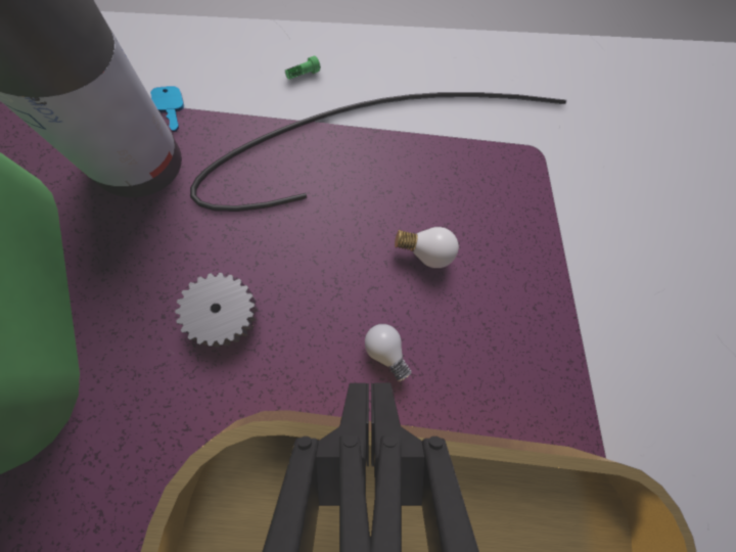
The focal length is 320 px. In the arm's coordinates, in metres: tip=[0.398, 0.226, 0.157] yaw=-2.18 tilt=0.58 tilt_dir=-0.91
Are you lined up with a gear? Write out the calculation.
Gear: pixel (209, 303)
Going straight down, the gripper lands at: (348, 389)
Error right in the image ≈ -0.090 m
Error up in the image ≈ 0.053 m
Image right, in the arm's axes = (cos(yaw), sin(yaw)) = (cos(-2.18), sin(-2.18)) = (-0.572, -0.820)
Image up, in the arm's axes = (-sin(yaw), cos(yaw)) = (0.820, -0.572)
Move = error right × image right + error up × image up = -0.090 × (-0.572, -0.820) + 0.053 × (0.820, -0.572) = (0.095, 0.043) m
Target = tip + move = (0.398, 0.226) + (0.095, 0.043) = (0.493, 0.269) m
Length of the move = √(0.095² + 0.043²) = 0.104 m
Lined up (within 0.02 m)? 0.104 ≥ 0.02, so no
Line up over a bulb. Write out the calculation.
Bulb: pixel (386, 350)
Going straight down, the gripper lands at: (348, 389)
Error right in the image ≈ 0.021 m
Error up in the image ≈ 0.026 m
Image right, in the arm's axes = (cos(yaw), sin(yaw)) = (cos(-2.18), sin(-2.18)) = (-0.572, -0.820)
Image up, in the arm's axes = (-sin(yaw), cos(yaw)) = (0.820, -0.572)
Move = error right × image right + error up × image up = 0.021 × (-0.572, -0.820) + 0.026 × (0.820, -0.572) = (0.009, -0.032) m
Target = tip + move = (0.398, 0.226) + (0.009, -0.032) = (0.407, 0.194) m
Length of the move = √(0.009² + (-0.032)²) = 0.033 m
Already lined up (within 0.02 m)? 0.033 ≥ 0.02, so no
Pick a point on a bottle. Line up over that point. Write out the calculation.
Bottle: pixel (84, 95)
Going straight down, the gripper lands at: (348, 389)
Error right in the image ≈ -0.139 m
Error up in the image ≈ 0.137 m
Image right, in the arm's axes = (cos(yaw), sin(yaw)) = (cos(-2.18), sin(-2.18)) = (-0.572, -0.820)
Image up, in the arm's axes = (-sin(yaw), cos(yaw)) = (0.820, -0.572)
Move = error right × image right + error up × image up = -0.139 × (-0.572, -0.820) + 0.137 × (0.820, -0.572) = (0.192, 0.036) m
Target = tip + move = (0.398, 0.226) + (0.192, 0.036) = (0.590, 0.262) m
Length of the move = √(0.192² + 0.036²) = 0.195 m
Already lined up (within 0.02 m)? 0.195 ≥ 0.02, so no
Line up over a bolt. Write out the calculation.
Bolt: pixel (304, 69)
Going straight down, the gripper lands at: (348, 389)
Error right in the image ≈ -0.044 m
Error up in the image ≈ 0.258 m
Image right, in the arm's axes = (cos(yaw), sin(yaw)) = (cos(-2.18), sin(-2.18)) = (-0.572, -0.820)
Image up, in the arm's axes = (-sin(yaw), cos(yaw)) = (0.820, -0.572)
Move = error right × image right + error up × image up = -0.044 × (-0.572, -0.820) + 0.258 × (0.820, -0.572) = (0.237, -0.111) m
Target = tip + move = (0.398, 0.226) + (0.237, -0.111) = (0.635, 0.115) m
Length of the move = √(0.237² + (-0.111)²) = 0.262 m
Already lined up (within 0.02 m)? 0.262 ≥ 0.02, so no
